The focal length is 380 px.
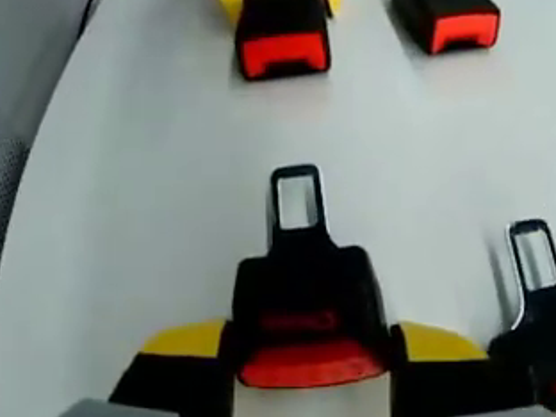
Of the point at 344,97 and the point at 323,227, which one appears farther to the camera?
the point at 344,97

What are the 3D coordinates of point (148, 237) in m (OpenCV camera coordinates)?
(-0.059, 0.015, 0.167)

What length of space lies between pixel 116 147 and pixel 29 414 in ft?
0.50

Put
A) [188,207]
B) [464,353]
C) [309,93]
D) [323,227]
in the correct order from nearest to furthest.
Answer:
1. [464,353]
2. [323,227]
3. [188,207]
4. [309,93]

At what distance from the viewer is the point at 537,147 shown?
0.512 ft

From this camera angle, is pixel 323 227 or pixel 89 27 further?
pixel 89 27

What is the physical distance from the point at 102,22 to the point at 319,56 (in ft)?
0.69

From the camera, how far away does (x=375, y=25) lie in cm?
21.3

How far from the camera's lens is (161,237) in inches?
6.54

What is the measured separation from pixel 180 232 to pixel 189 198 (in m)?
0.02

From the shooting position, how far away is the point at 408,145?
0.17 m

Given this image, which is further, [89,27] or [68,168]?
[89,27]

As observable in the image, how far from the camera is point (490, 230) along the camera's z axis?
143 millimetres

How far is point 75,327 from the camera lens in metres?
0.15

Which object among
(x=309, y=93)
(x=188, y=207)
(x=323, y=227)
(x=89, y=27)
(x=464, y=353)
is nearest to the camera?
(x=464, y=353)

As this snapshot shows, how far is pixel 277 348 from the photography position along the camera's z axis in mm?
113

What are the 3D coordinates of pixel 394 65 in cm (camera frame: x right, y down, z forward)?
(6.6, -8.0, 19.4)

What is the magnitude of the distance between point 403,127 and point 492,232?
2.64 inches

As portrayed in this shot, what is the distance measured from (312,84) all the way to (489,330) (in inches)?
5.90

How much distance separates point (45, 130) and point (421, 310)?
24.3cm

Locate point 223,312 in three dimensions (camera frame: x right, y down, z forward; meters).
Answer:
(-0.022, 0.042, 0.146)

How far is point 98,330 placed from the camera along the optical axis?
14.9cm

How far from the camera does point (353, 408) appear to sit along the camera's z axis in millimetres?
122
